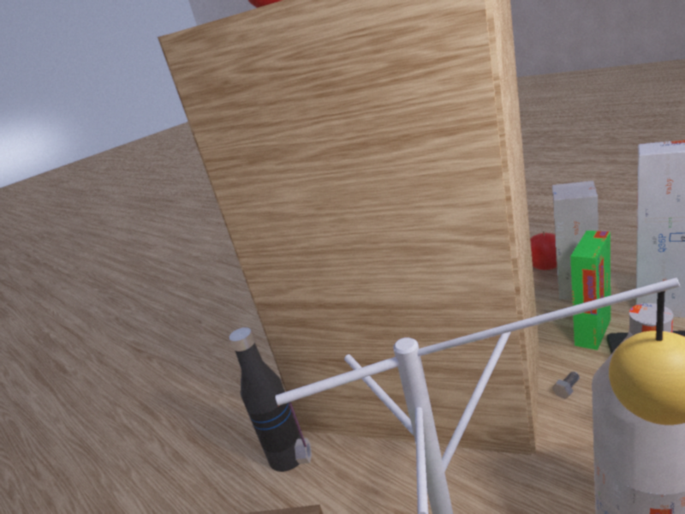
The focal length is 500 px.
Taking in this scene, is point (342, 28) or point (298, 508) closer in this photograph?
point (342, 28)

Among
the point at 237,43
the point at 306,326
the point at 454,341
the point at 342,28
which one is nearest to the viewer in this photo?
the point at 454,341

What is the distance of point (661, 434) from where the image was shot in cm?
40.1

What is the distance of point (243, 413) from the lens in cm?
89.0

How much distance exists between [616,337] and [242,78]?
70.0 cm

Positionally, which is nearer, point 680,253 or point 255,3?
point 255,3

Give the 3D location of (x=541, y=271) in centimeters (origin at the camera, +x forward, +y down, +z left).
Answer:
(107.2, 3.2, -42.4)

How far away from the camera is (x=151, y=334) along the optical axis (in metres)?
1.233

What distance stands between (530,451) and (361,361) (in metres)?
0.253

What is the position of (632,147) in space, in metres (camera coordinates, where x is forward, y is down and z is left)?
(1.588, -0.345, -0.915)

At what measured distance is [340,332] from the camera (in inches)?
27.04

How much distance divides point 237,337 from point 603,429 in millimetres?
438

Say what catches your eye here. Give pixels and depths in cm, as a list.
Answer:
- bolt (566, 385): 73.9 cm
- ball (651, 377): 29.2 cm
- bottle (264, 403): 69.5 cm
- box (591, 287): 77.6 cm

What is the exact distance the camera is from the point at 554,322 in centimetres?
91.2

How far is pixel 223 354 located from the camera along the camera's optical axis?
1.078 metres

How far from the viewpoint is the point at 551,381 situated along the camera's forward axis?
0.786 m

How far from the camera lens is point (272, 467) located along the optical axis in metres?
0.756

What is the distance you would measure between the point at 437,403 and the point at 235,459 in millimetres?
340
